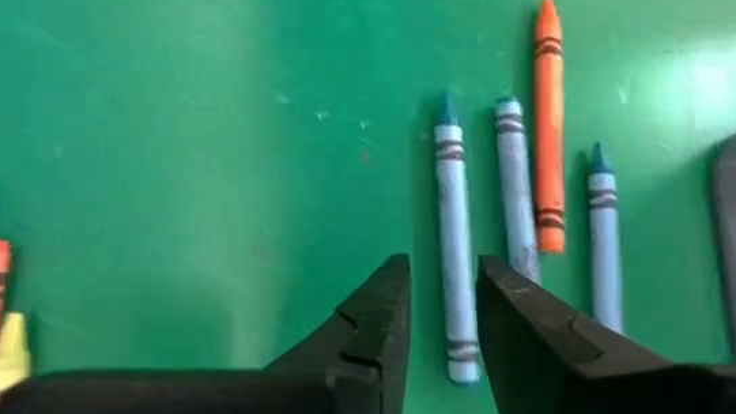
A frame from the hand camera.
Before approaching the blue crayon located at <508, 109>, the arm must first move 2 cm right and 3 cm up.
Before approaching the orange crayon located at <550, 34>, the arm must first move 4 cm right and 6 cm up.
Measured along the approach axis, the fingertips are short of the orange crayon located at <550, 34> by 7 cm.
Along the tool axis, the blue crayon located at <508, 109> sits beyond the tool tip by 5 cm.
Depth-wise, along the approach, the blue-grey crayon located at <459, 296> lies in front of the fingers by 2 cm.
